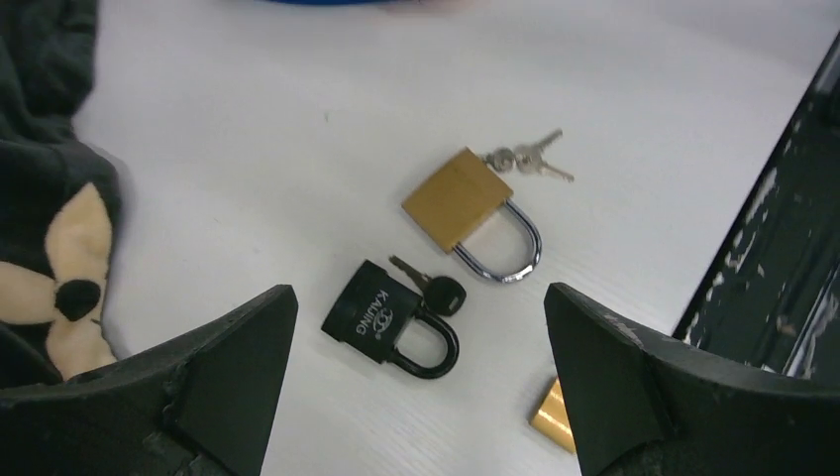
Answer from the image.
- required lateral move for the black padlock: left
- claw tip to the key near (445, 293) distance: 153 mm
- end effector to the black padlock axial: 65 mm
